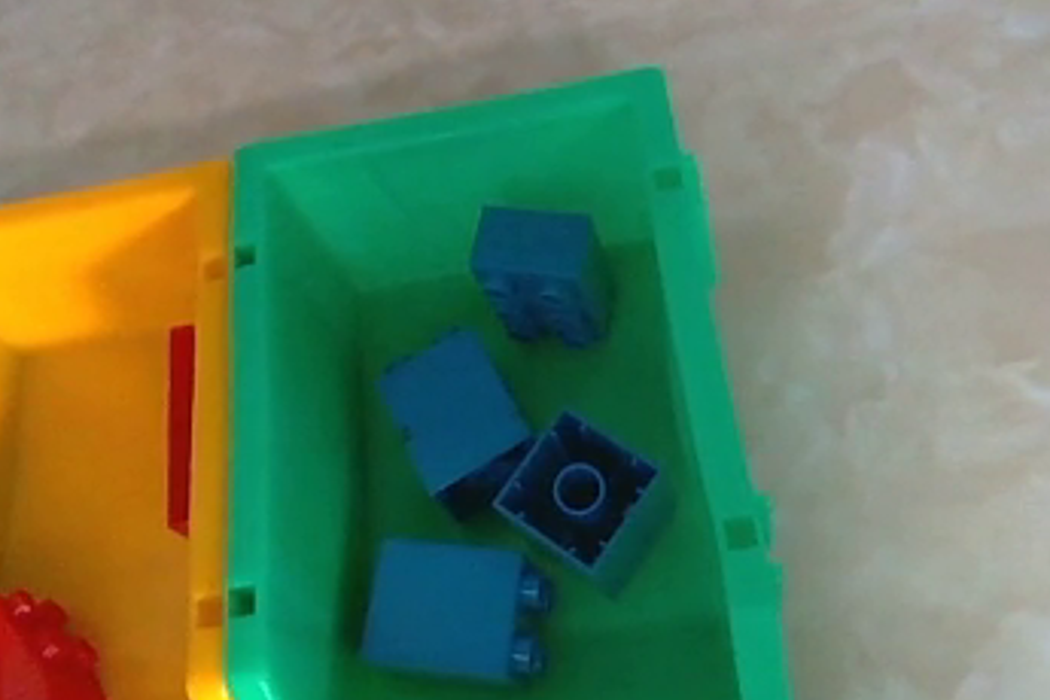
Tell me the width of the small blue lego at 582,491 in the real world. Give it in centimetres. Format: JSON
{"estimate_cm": 3.9}
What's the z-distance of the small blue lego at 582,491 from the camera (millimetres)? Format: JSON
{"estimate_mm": 312}
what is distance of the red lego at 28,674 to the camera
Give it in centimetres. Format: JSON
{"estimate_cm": 32.1}
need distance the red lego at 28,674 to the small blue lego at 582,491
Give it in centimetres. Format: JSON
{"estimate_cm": 15.8}
